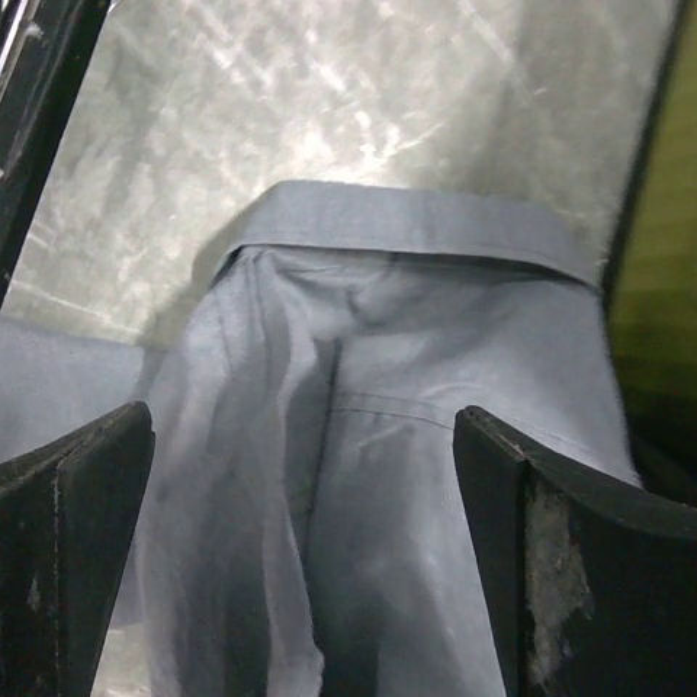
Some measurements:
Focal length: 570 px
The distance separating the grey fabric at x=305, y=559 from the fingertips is 76 mm.
